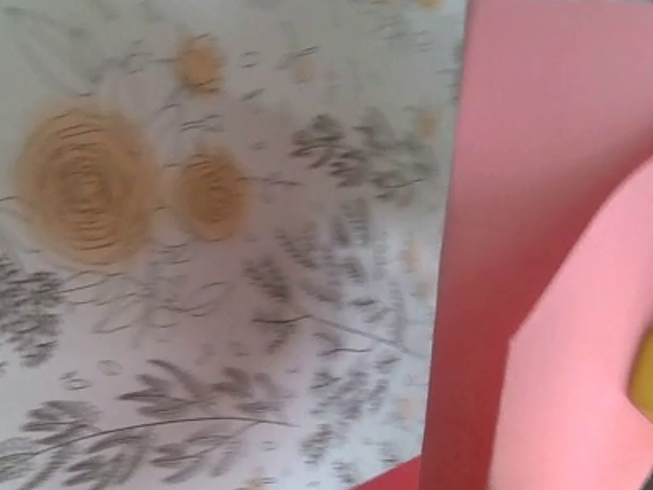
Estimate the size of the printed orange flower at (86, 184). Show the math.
True size ≈ 4.0 cm
Endpoints: (71, 257), (102, 108)
Apparent size = √((102 − 71)² + (257 − 108)²) = 152 px
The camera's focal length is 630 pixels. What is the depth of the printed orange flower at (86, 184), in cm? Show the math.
Distance from the camera = focal length × true size ÷ apparent size = 630 × 4.0 ÷ 152 = 16.6 cm
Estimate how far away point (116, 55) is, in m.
0.17
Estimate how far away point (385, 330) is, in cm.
26.7
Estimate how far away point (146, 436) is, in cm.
17.6
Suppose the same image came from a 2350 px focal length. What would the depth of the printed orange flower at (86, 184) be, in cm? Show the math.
Distance from the camera = focal length × true size ÷ apparent size = 2350 × 4.0 ÷ 152 = 61.8 cm
